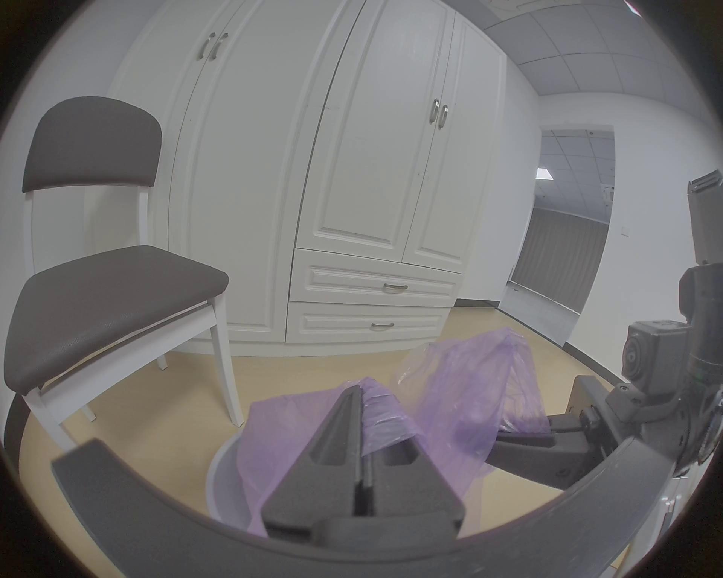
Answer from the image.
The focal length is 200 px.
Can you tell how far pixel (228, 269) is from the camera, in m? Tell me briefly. The camera sees pixel (228, 269) at a depth of 0.530 m.
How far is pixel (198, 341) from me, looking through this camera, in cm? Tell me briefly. The camera sees pixel (198, 341) at a depth of 57.8 cm.
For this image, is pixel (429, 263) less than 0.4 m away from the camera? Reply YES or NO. NO
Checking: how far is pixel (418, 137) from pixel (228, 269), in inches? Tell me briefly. The estimated distance from pixel (228, 269) to pixel (418, 137) is 30.7 in.
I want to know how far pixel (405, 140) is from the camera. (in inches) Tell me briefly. Relative to the camera, pixel (405, 140) sits at a depth of 22.0 in.
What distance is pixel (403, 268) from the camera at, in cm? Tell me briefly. The z-distance from the camera to pixel (403, 268) is 75.6 cm.
